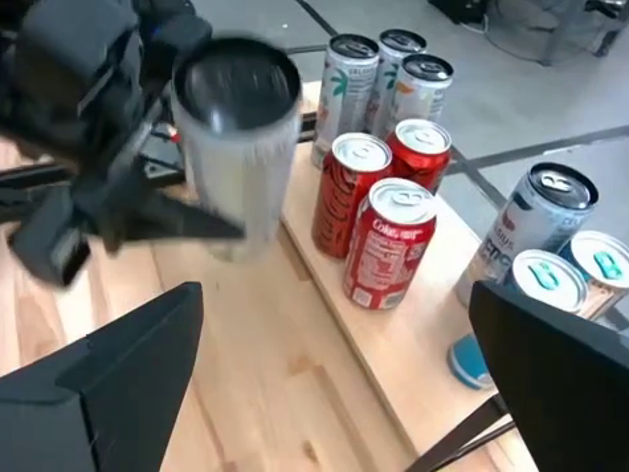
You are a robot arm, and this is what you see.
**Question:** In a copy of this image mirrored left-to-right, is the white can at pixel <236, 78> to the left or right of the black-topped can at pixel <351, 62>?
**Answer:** right

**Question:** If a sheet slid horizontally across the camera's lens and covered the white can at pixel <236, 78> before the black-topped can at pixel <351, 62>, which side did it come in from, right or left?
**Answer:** left

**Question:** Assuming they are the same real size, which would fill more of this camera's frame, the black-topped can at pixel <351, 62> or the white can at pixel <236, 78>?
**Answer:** the white can

